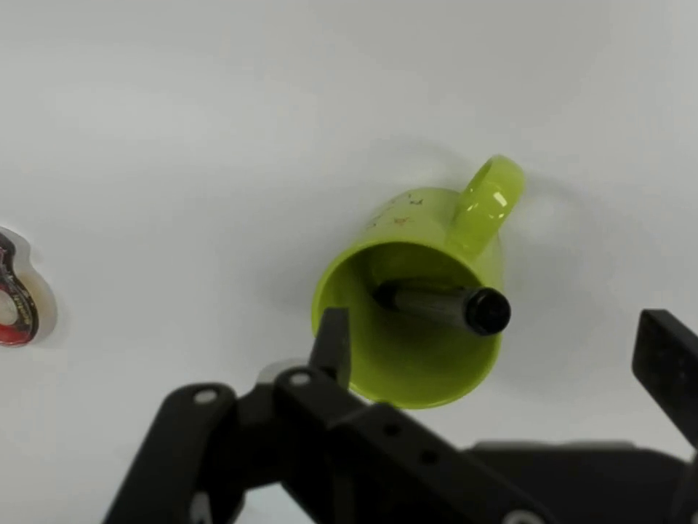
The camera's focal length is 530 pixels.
Compute the depth of the marker at x=433, y=305 in camera coordinates.
approximately 24.7 cm

Depth to point x=435, y=485, please.
approximately 7.7 cm

What's the front-to-back distance from point x=627, y=214 to point x=283, y=301, relative to the camera?
approximately 8.3 cm

